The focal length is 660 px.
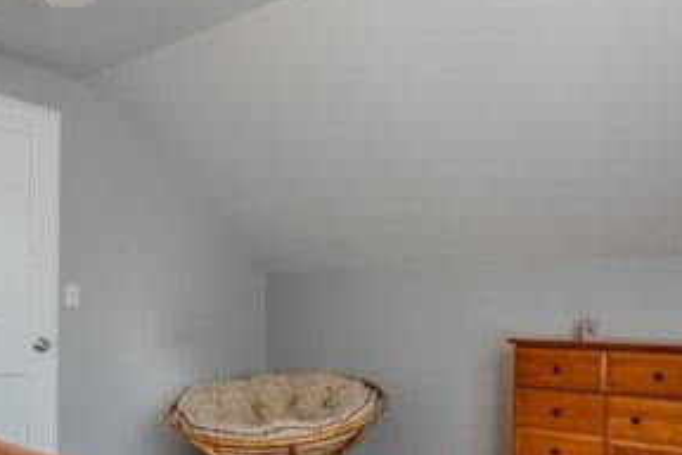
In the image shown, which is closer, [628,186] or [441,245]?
[628,186]

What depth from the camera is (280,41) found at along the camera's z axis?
2868mm

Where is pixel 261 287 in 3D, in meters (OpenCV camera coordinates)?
(-0.53, 0.43, 4.43)

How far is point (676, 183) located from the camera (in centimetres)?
262

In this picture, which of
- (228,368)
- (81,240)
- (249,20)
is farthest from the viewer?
(228,368)

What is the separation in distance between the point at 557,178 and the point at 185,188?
7.00 ft

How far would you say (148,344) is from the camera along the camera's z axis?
3664mm

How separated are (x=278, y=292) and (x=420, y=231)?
130 cm

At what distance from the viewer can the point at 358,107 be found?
2.98 m

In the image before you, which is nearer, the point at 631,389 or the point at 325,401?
the point at 631,389

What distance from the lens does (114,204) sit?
3600mm

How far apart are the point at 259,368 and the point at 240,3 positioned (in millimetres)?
2405

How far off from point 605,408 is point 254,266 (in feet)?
8.32

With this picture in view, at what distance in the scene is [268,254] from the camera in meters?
4.26

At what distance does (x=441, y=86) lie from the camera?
2703 mm

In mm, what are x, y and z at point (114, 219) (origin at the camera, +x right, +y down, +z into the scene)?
(-1195, -18, 3591)

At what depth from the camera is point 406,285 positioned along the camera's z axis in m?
3.74

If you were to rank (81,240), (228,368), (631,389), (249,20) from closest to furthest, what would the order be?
(631,389)
(249,20)
(81,240)
(228,368)

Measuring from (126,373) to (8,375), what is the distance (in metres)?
0.63

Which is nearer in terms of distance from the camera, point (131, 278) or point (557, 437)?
point (557, 437)

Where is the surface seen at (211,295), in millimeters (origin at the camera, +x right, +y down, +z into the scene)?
(-788, 436, 4059)

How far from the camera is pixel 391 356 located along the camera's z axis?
12.3 ft

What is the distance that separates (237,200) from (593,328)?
2.10 meters
